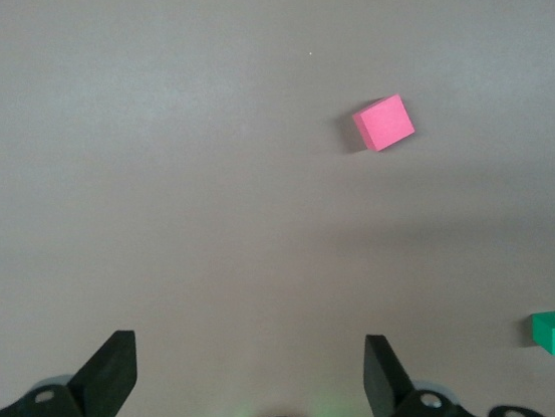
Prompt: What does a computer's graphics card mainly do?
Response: It mainly does the calculations needed to draw images and video on the screen.

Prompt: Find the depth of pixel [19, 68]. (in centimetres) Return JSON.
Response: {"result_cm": 58.6}

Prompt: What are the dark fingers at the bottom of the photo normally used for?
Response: They are normally used for gripping and holding objects so a robot can pick them up and move them.

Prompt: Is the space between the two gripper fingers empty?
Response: Yes, nothing is being held between the fingers.

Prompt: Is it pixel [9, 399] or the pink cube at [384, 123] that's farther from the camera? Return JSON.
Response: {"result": "pixel [9, 399]"}

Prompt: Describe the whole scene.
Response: The camera looks at a plain greyish surface with a pink cube toward the upper right. Part of a green block shows at the right edge. Two dark gripper fingers reach in from the bottom, one on each side.

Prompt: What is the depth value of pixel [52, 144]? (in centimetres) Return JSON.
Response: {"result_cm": 61.0}

